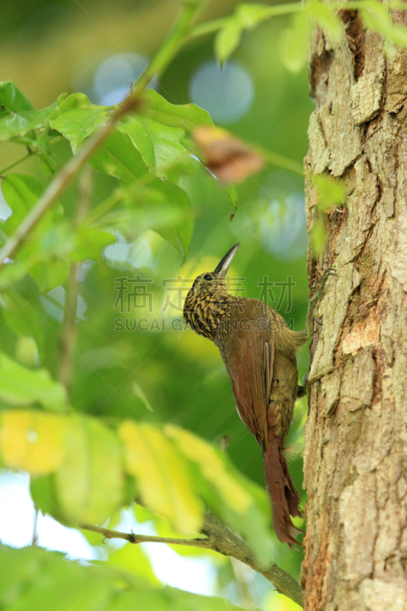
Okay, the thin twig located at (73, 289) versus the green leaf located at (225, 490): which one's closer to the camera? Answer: The green leaf
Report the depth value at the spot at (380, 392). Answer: 16.9 inches
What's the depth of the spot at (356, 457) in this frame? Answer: 16.4 inches
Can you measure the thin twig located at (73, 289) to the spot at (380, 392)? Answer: 10.6 inches
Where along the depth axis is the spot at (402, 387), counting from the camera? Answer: 16.6 inches
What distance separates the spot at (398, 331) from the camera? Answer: 17.3 inches
